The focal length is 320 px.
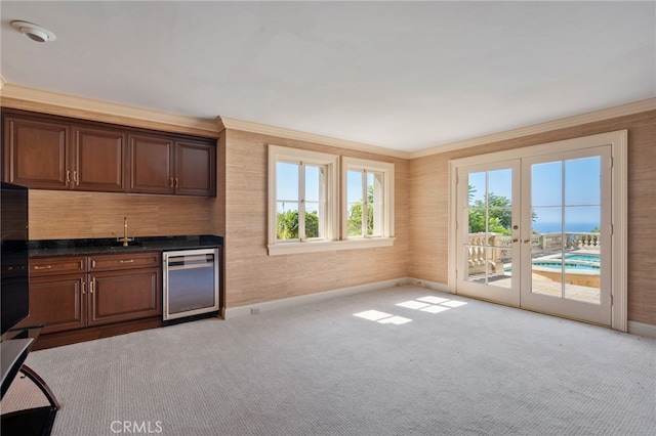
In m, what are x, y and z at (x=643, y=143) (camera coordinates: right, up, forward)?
(3.30, 0.78, 3.33)

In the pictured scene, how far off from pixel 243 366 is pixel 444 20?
288 cm

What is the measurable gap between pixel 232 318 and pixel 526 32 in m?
3.88

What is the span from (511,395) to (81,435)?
2698mm

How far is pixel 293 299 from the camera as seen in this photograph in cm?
440

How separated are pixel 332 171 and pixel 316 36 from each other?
2.79 meters

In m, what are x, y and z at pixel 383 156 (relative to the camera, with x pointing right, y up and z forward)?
(0.95, 1.06, 5.43)

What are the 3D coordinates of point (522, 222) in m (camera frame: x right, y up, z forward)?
(2.59, -0.06, 4.24)

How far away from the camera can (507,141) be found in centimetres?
441

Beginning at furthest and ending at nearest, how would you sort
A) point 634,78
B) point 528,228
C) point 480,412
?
point 528,228
point 634,78
point 480,412

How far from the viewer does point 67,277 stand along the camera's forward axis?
3.07m

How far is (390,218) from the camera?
5.51m

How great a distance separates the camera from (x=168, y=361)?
2713mm

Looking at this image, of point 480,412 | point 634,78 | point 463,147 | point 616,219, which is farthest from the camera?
point 463,147

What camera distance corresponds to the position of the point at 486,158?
462 centimetres

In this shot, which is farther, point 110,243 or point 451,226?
point 451,226

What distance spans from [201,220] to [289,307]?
170 centimetres

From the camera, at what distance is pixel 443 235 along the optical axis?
520 cm

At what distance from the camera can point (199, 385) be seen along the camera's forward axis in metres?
2.33

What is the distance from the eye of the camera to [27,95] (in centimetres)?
297

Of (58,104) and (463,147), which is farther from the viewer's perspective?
(463,147)

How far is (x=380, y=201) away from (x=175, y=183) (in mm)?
3254
